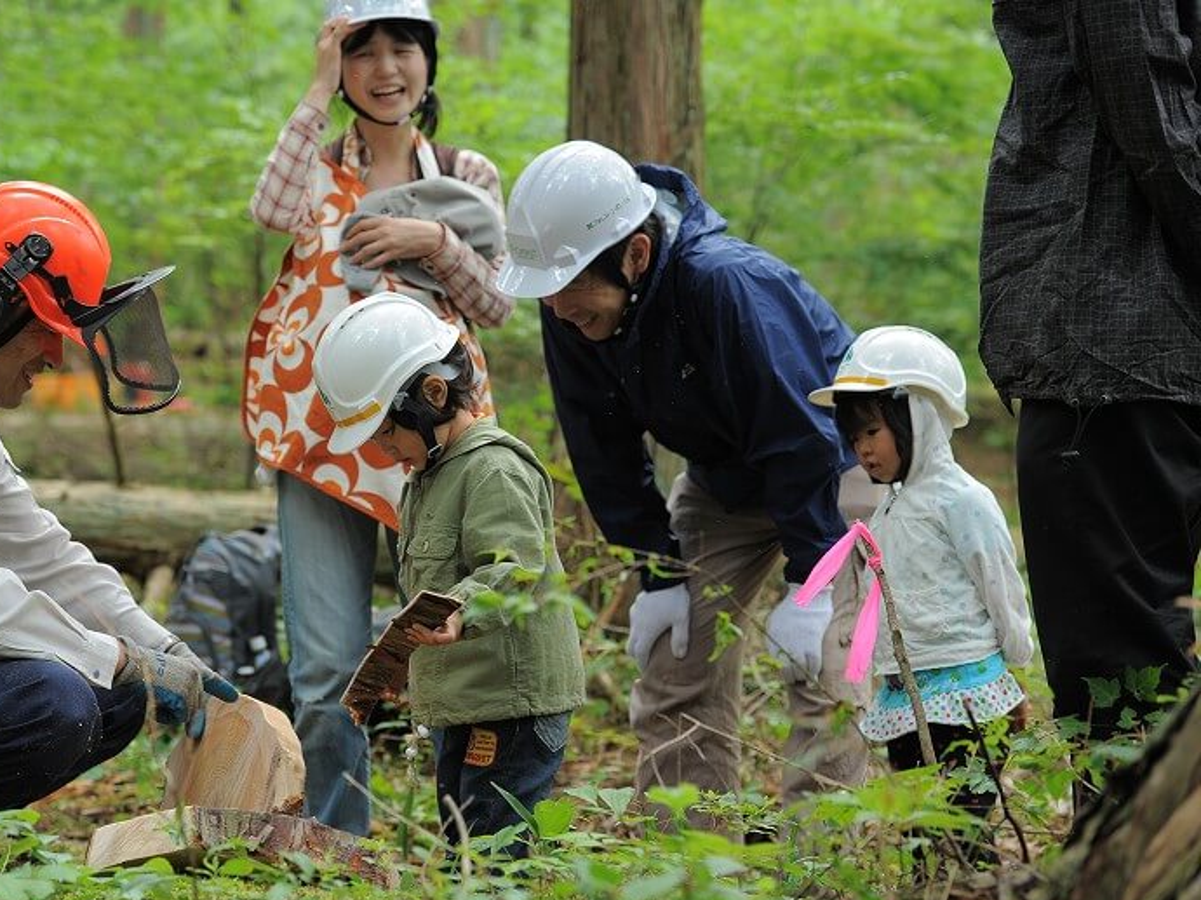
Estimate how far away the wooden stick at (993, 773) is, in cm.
249.2
